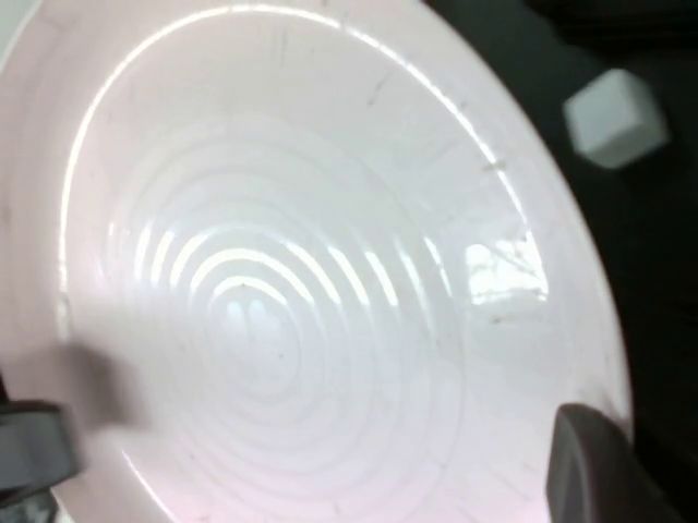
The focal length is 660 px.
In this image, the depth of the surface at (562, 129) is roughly 42 cm.
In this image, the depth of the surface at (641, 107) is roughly 35 cm.
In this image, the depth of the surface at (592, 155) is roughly 37 cm.
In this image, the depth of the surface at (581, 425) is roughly 10 cm.
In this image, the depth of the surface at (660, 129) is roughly 36 cm.
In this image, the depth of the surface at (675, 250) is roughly 34 cm.
